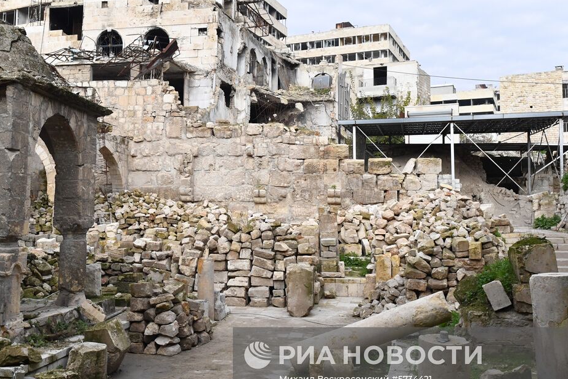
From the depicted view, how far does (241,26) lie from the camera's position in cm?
2700

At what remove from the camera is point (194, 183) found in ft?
60.3

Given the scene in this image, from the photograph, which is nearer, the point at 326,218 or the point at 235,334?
the point at 235,334

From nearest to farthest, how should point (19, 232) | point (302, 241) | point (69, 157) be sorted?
1. point (19, 232)
2. point (69, 157)
3. point (302, 241)

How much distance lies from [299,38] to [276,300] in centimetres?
4928

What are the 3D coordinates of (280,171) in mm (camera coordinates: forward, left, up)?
(17899, 127, 590)

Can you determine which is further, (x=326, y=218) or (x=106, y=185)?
(x=106, y=185)

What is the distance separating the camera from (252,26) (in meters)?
31.2

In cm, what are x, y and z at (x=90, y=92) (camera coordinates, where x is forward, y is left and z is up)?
(1981, 704, 354)

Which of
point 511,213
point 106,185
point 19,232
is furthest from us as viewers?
point 511,213

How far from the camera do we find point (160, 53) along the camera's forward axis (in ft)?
69.3

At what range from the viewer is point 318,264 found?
1351 centimetres

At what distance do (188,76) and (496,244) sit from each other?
1590 centimetres

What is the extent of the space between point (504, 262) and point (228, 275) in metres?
6.40

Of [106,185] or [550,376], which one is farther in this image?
[106,185]

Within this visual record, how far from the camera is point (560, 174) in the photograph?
23.3m

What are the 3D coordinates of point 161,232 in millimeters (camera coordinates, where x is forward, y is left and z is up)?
(15153, 3365, -1162)

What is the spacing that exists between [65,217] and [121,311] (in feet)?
6.24

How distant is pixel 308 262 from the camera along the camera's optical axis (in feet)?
41.5

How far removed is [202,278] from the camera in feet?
35.4

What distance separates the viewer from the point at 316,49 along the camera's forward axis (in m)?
56.8

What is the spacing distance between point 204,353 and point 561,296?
519cm

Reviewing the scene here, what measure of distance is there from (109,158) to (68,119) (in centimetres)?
1023
